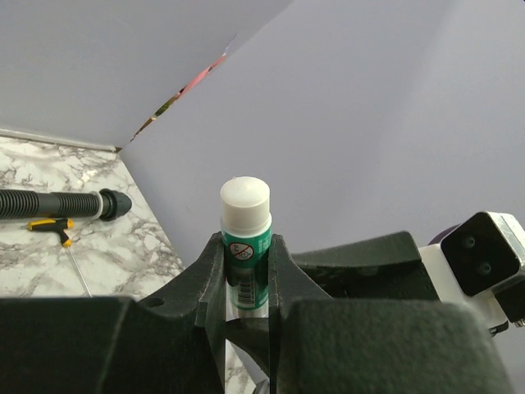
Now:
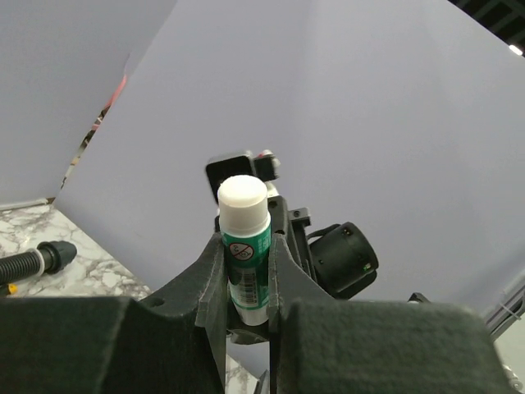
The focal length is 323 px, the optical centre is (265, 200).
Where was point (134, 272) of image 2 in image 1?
[173, 242]
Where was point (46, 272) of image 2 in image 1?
[100, 218]
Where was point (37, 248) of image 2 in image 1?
[99, 192]
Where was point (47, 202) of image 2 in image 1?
[115, 150]
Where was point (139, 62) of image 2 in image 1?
[241, 45]
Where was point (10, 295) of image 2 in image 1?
[66, 229]
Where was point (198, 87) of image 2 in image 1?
[290, 85]
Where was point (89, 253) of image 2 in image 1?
[139, 211]
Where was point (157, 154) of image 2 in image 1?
[230, 138]
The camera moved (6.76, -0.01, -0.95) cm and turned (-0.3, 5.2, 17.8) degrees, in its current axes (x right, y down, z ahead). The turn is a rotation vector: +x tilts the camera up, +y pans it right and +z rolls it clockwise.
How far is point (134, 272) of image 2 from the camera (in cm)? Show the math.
In image 1: (173, 242)
Lens distortion: small
Without the rotation = (173, 242) rotated by (0.3, -5.2, -17.8) degrees = (159, 273)
Disparity in x = 159 − 134 = 25 px
Pixels from centre = 159 − 265 = -106 px
Depth = (focal length × move right − pixels from centre × move ahead) ÷ disparity = (323 × 6.76 − (-106) × (-0.95)) ÷ 25 = (2183.48 − 100.7) ÷ 25 = 2082.78 ÷ 25 = 83.3 cm
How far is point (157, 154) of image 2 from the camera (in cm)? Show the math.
In image 1: (230, 138)
Lens distortion: small
Without the rotation = (230, 138) rotated by (0.3, -5.2, -17.8) degrees = (182, 154)
Disparity in x = 182 − 157 = 25 px
Pixels from centre = 182 − 265 = -83 px
Depth = (focal length × move right − pixels from centre × move ahead) ÷ disparity = (323 × 6.76 − (-83) × (-0.95)) ÷ 25 = (2183.48 − 78.85) ÷ 25 = 2104.63 ÷ 25 = 84.2 cm
